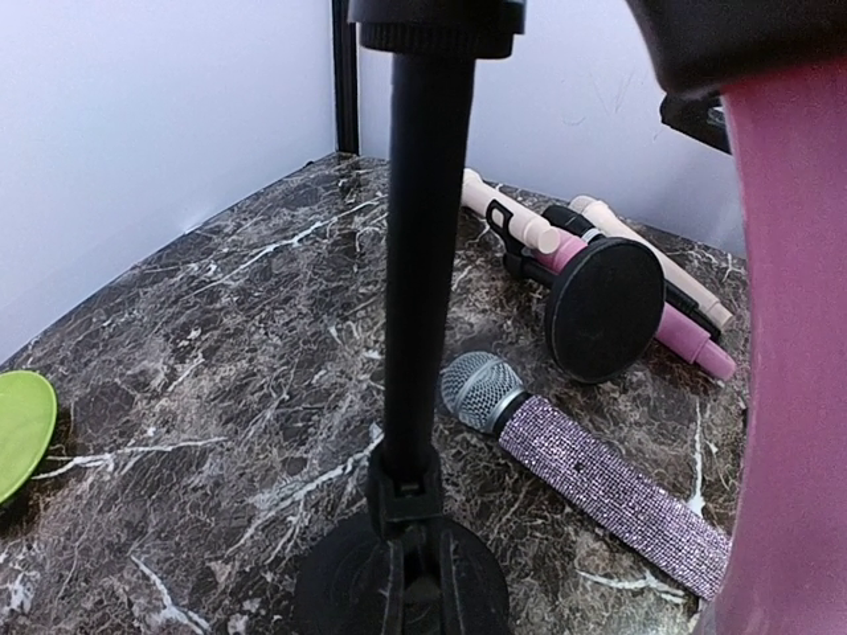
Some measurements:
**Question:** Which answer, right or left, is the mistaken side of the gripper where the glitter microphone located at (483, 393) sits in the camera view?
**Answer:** Left.

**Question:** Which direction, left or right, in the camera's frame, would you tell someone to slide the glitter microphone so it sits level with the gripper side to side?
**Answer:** Left.

